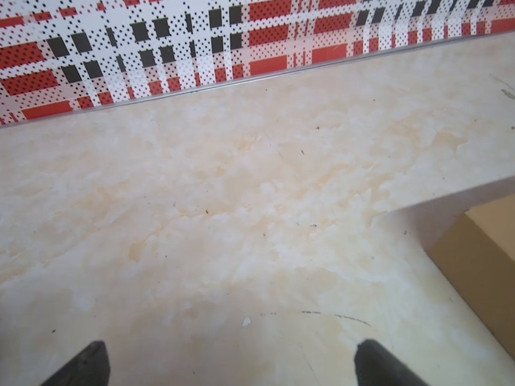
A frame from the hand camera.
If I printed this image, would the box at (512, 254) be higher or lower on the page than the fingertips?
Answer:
The box at (512, 254) is higher in the image.
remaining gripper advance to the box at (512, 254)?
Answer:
About 6.2 centimetres, forward only.
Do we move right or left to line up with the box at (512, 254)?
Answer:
Should be right.
